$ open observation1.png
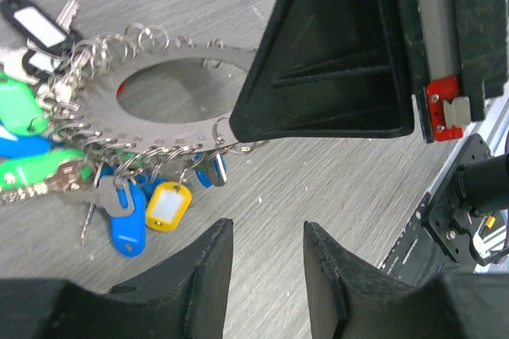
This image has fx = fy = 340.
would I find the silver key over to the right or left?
left
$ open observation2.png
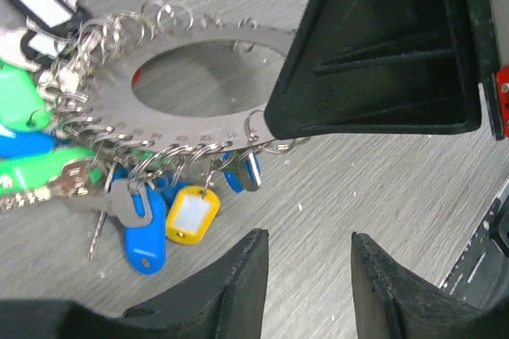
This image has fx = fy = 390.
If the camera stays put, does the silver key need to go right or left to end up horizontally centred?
right
